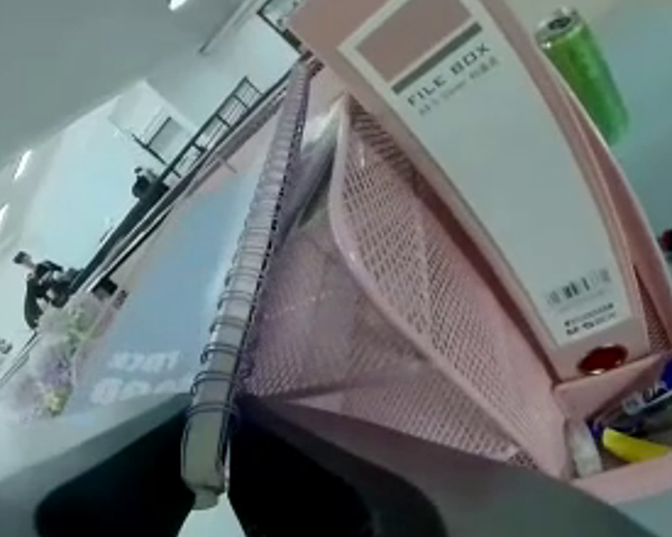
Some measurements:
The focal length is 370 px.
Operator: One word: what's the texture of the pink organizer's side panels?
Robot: Mesh
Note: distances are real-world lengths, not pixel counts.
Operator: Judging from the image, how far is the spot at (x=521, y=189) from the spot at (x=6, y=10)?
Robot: 4.08m.
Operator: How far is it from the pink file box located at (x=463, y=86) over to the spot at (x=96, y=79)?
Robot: 4.38m.
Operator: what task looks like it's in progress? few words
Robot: Handling a spiral notebook at an organizer
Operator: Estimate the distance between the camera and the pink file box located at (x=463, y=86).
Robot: 0.11m.
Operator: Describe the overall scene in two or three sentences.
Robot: A tilted close-up shows a pink mesh desk organizer with a pink and white box standing in it and a spiral-bound notebook held at the gripper. A green can stands behind the organizer at the upper right. The background is a bright room with pale walls, ceiling lights and dark railing-like shapes.
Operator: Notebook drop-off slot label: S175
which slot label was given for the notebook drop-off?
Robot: The notebook drop-off slot is labeled S175.
